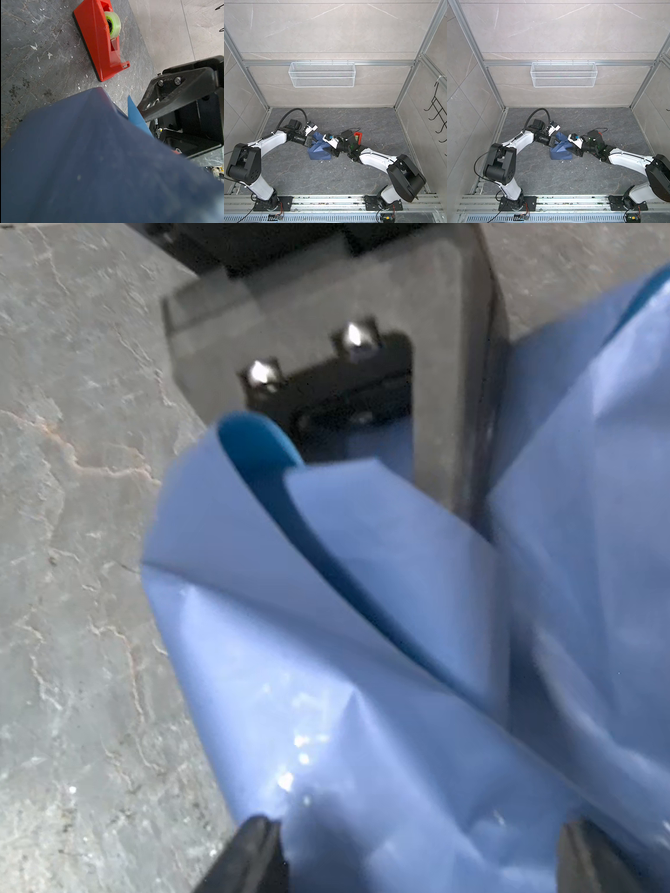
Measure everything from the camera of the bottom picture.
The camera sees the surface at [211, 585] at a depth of 4 inches.
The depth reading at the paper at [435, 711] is 4 inches.
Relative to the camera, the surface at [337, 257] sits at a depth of 4 inches.
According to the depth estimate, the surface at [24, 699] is 11 inches from the camera.
